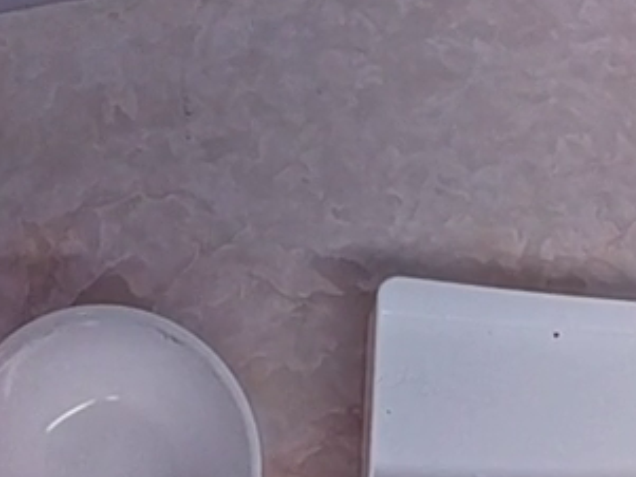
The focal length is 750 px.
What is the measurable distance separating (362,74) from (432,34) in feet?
0.183

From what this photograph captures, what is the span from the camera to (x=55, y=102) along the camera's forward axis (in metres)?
0.384

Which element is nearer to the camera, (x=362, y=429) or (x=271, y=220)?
(x=362, y=429)

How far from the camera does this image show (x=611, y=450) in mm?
327

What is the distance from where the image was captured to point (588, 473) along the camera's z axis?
32.2cm

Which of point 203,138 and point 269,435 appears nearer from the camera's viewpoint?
point 269,435

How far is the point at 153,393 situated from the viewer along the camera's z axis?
0.297 meters

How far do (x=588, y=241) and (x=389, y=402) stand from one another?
0.462 ft

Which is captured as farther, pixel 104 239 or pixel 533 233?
pixel 533 233

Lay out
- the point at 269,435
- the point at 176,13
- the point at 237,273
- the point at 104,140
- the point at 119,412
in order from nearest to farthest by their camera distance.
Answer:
the point at 119,412 < the point at 269,435 < the point at 237,273 < the point at 104,140 < the point at 176,13

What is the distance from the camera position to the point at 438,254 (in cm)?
36.8

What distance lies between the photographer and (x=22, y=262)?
343mm

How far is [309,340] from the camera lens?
1.121 ft

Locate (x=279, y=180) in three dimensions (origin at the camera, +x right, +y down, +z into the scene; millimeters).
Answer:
(-19, -29, 376)

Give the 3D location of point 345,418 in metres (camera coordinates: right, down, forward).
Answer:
(0.011, 0.080, 0.327)

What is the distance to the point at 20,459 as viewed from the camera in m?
0.276

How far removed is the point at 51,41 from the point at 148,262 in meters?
0.150

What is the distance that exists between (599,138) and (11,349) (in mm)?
330

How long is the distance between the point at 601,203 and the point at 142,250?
0.798ft

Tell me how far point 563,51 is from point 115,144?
27.2cm

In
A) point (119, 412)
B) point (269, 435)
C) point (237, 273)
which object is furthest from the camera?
point (237, 273)

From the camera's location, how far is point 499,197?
385 mm

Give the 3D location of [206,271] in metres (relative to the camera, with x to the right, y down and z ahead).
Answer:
(-0.053, 0.016, 0.352)
